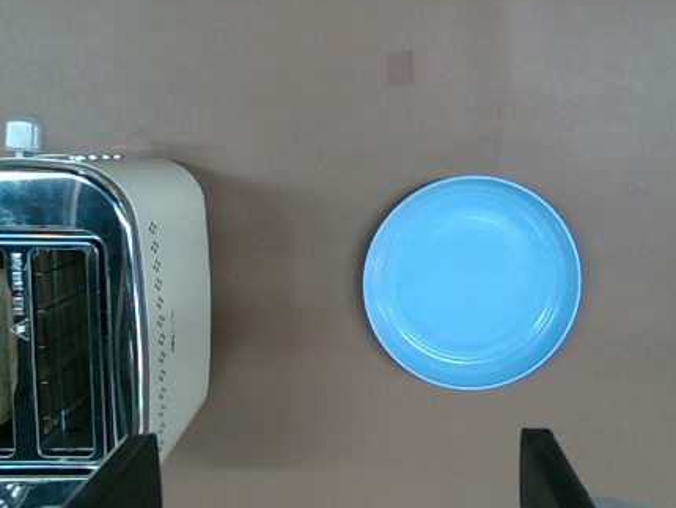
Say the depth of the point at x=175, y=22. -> around 545 mm
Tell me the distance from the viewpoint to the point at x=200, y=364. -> around 545 mm
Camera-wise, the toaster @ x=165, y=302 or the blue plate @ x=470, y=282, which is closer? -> the toaster
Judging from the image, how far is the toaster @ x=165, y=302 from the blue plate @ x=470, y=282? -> around 273 mm
